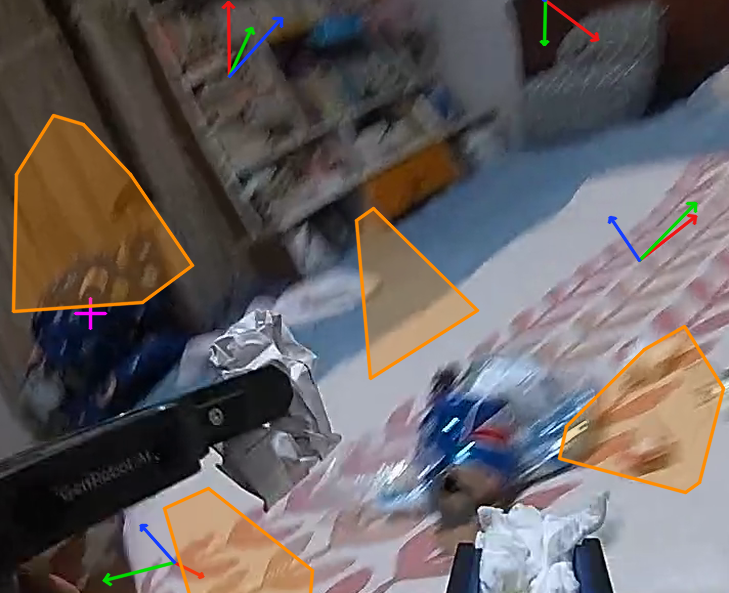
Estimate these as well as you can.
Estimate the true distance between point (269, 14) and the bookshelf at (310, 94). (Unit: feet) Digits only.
1.3
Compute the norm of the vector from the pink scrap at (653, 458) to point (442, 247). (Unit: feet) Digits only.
3.3
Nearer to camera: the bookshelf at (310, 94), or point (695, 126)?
point (695, 126)
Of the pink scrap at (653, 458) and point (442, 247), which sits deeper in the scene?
point (442, 247)
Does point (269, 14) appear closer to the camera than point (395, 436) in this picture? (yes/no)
no
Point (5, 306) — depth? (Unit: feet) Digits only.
7.0
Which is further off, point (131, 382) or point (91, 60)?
point (91, 60)
